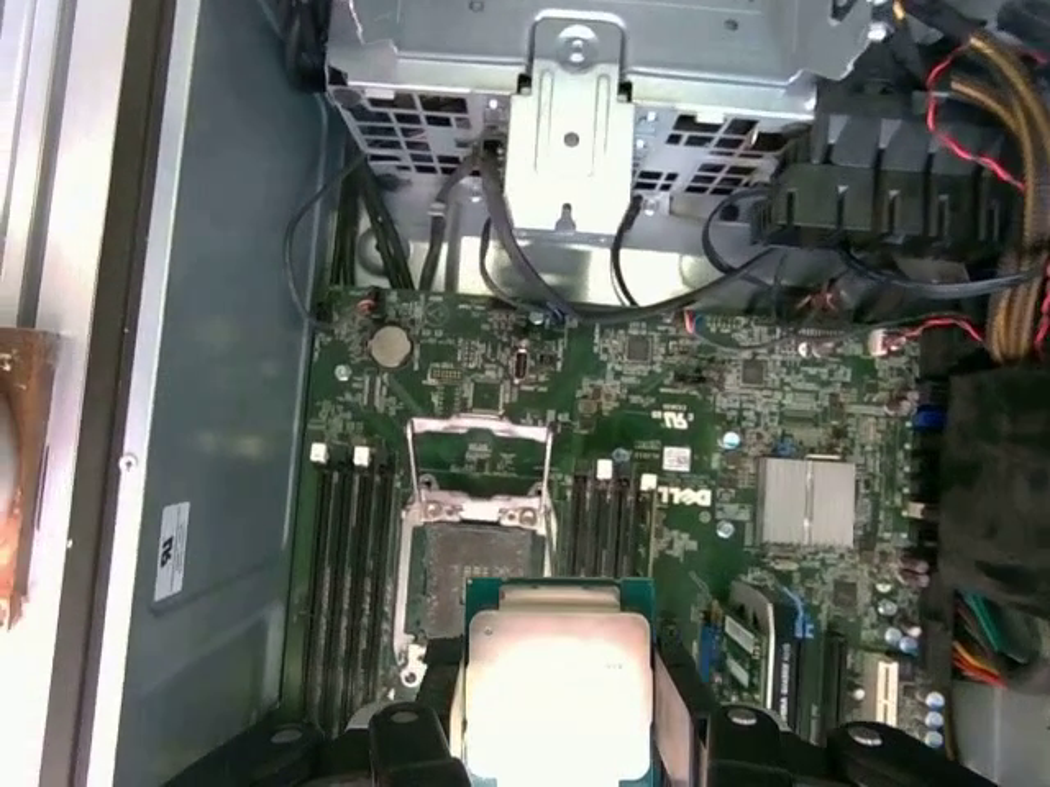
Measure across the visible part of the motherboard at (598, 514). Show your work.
True span ≈ 30.1 cm
Edges: (297, 509), (906, 521)
Span in pixels = sqrt((906 - 297)^2 + (521 - 509)^2) = 609 px
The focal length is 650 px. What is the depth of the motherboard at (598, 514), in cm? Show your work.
Distance from the camera = focal length * true span / span in pixels = 650 * 30.1 / 609 = 32.1 cm
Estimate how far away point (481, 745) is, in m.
0.148
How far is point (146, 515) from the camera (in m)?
0.176
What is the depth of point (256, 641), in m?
0.291
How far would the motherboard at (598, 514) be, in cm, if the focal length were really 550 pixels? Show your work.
Distance from the camera = focal length * true span / span in pixels = 550 * 30.1 / 609 = 27.2 cm
